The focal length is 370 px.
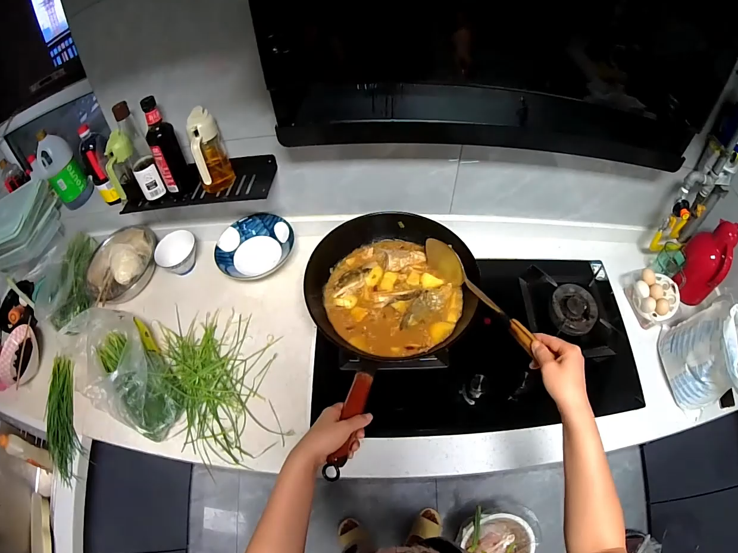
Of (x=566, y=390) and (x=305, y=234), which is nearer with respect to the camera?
(x=566, y=390)

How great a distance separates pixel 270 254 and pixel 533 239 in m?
0.687

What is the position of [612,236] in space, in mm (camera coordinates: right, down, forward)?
(742, -129, 937)

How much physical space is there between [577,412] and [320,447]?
336mm

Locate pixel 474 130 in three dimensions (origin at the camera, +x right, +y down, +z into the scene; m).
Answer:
(0.217, -0.307, 0.700)

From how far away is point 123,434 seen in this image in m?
0.664

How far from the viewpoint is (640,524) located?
0.960 metres

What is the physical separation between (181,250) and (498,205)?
81.2cm

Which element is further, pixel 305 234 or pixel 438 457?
pixel 305 234

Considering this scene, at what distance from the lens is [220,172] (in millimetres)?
747

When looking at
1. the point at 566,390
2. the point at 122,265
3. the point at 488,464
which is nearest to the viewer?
the point at 566,390

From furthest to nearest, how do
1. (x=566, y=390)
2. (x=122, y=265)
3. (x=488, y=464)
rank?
(x=122, y=265)
(x=488, y=464)
(x=566, y=390)

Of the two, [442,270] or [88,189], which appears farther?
[88,189]

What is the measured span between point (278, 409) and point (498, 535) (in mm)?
888

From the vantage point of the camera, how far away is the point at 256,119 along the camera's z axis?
2.305ft

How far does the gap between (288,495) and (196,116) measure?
26.88 inches

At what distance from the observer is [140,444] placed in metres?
0.635

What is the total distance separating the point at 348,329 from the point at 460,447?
1.052 ft

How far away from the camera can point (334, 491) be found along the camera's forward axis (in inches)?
48.71

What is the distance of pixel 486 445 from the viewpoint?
0.644 meters

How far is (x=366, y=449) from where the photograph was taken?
64.2 cm

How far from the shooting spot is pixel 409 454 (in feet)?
2.094

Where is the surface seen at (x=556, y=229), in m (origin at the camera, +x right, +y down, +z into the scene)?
(0.515, -0.133, 0.912)
